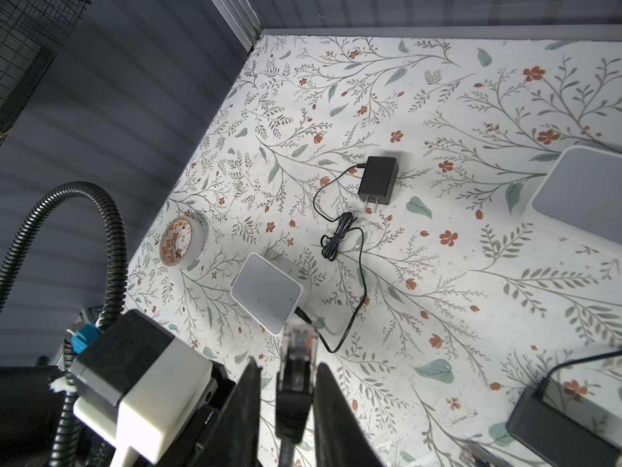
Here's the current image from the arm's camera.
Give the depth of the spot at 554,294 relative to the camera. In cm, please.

approximately 25.0 cm

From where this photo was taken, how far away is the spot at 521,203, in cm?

approximately 27.9 cm

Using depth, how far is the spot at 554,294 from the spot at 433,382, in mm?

approximately 128 mm

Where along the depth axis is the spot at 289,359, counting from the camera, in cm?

approximately 8.5 cm

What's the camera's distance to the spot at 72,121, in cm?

approximately 43.0 cm

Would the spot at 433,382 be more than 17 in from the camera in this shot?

nope

